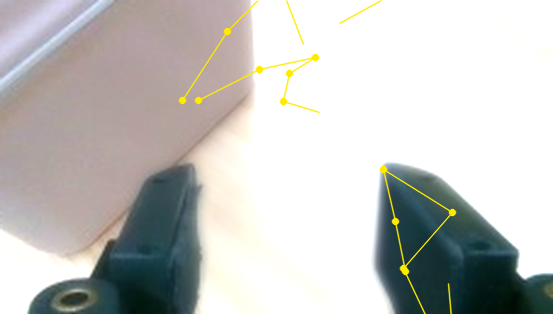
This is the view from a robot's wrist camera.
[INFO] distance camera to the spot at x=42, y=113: 16.4 cm
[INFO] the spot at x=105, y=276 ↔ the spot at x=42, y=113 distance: 10.8 cm
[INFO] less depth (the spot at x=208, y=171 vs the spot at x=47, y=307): the spot at x=47, y=307
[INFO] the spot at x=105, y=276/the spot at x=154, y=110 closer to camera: the spot at x=105, y=276
